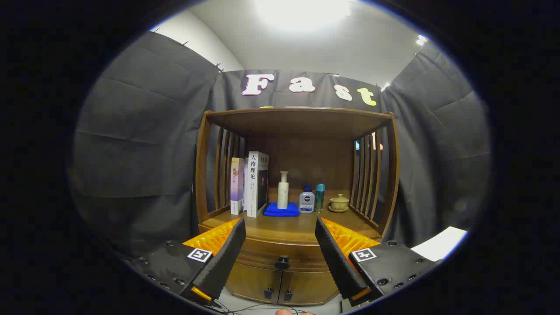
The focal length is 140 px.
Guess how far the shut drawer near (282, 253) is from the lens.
It's roughly 309 millimeters from the lens.
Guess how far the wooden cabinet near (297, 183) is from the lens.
It's roughly 684 millimeters from the lens.
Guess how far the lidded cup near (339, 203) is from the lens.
It's roughly 544 millimeters from the lens.
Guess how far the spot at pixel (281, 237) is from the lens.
It's roughly 342 millimeters from the lens.
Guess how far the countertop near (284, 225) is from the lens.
It's roughly 428 millimeters from the lens.
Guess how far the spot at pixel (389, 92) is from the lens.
It's roughly 1091 millimeters from the lens.
